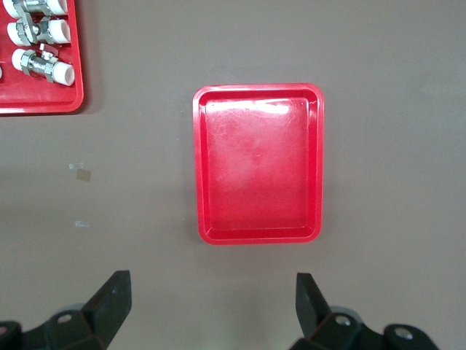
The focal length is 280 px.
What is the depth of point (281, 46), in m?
0.574
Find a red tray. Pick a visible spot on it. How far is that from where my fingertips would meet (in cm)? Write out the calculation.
Where the fingertips would meet: pixel (216, 278), depth ≈ 16.4 cm
Red tray: pixel (259, 133), depth ≈ 59.9 cm
Forward = object depth − fingertip depth = 59.9 − 16.4 = 43.5 cm
Right of the fingertips ≈ 6.3 cm
Down from the fingertips ≈ -15.1 cm
Total distance = √(forward² + right² + down²) = √(43.5² + 6.3² + (-15.1)²) = 46.5 cm
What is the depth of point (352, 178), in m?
0.615
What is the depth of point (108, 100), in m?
0.592
